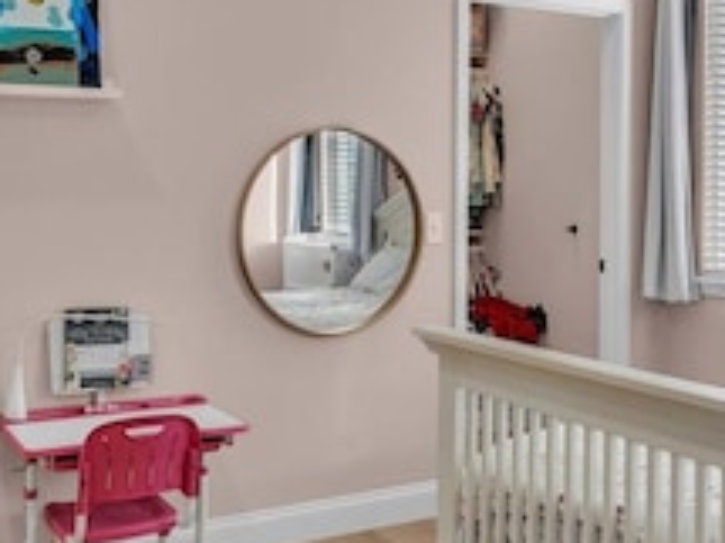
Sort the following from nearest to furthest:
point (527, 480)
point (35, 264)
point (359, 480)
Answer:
point (527, 480), point (35, 264), point (359, 480)

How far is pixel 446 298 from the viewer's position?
4042 millimetres

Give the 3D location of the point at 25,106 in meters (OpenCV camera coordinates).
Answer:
(-1.03, -0.51, 3.16)

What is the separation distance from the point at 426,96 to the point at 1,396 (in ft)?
6.04

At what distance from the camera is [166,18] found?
3.36 meters

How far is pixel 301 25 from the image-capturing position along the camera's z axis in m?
3.61

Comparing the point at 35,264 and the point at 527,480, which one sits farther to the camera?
the point at 35,264

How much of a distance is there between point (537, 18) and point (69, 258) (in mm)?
2932

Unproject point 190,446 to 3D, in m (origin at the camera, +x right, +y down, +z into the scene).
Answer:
(-0.48, 0.48, 2.96)

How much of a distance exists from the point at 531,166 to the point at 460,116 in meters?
1.37

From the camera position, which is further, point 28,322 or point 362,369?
point 362,369

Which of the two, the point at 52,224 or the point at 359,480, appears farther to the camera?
the point at 359,480

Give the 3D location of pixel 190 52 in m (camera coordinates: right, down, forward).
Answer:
(-0.57, -0.73, 3.41)

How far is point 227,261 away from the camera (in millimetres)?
3543

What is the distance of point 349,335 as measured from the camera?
3.84 m

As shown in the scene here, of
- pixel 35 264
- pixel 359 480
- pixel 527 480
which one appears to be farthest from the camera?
pixel 359 480

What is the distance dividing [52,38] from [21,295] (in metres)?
0.78

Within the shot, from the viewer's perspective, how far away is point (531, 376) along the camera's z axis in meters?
2.32

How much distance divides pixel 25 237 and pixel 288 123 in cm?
97

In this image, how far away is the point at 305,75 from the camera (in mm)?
3641

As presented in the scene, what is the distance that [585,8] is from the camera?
14.1 feet

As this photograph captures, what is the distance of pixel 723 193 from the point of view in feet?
14.4

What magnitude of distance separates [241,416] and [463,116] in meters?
1.42
